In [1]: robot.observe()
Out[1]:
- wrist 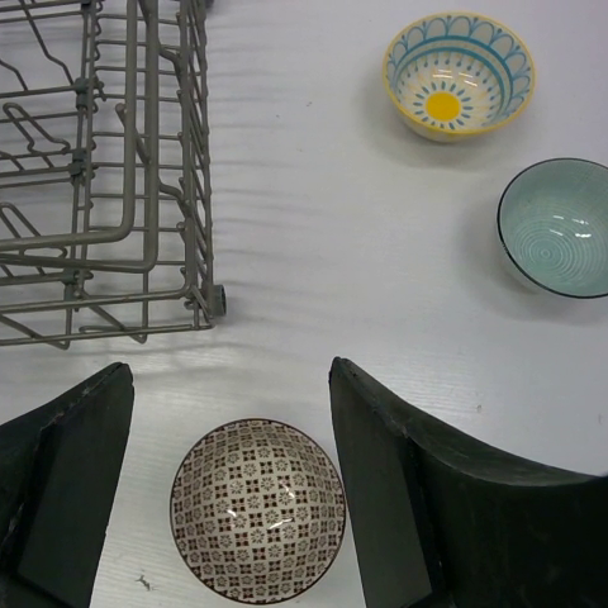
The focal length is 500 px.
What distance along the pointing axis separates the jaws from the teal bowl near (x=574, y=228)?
0.22 meters
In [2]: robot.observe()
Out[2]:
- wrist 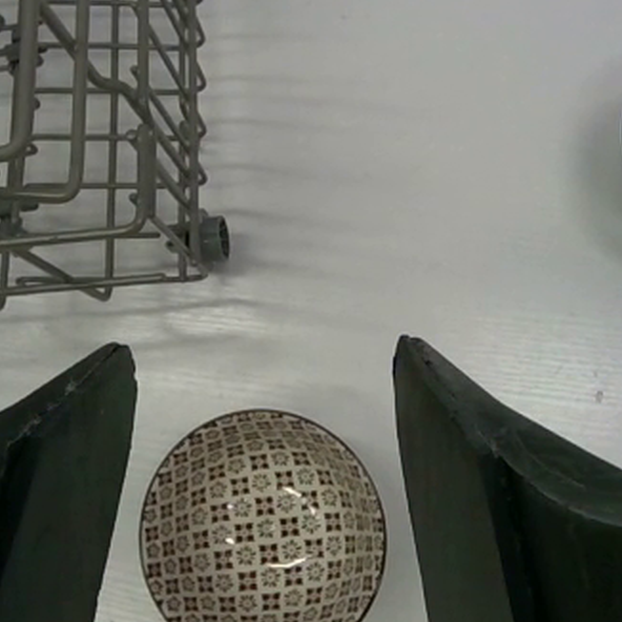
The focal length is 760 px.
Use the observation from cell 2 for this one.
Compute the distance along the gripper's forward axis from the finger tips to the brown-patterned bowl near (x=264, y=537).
0.06 meters
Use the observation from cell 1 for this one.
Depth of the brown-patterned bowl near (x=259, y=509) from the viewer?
0.37 meters
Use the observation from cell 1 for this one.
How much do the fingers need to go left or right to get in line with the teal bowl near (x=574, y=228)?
0.27 meters to the right
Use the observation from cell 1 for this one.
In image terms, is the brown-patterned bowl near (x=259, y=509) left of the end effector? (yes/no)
No
